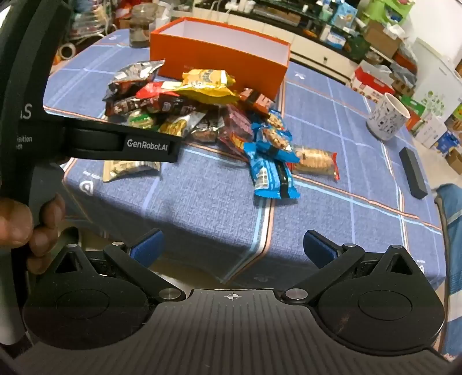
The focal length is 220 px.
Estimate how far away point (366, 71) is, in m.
1.222
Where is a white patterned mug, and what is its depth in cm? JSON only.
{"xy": [389, 115], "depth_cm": 41.9}
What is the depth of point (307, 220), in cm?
32.3
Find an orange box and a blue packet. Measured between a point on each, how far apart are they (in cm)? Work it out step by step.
Orange box: pixel (188, 43), depth ≈ 34.2 cm
Blue packet: pixel (271, 176), depth ≈ 31.3 cm
Difference in the image plane ≈ 29.0 cm
Depth difference = 34.2 − 31.3 = 2.9 cm
Distance = √(difference in the image plane² + depth difference²) = √(29.0² + 2.9²) = 29.1 cm
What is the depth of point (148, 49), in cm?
51.0
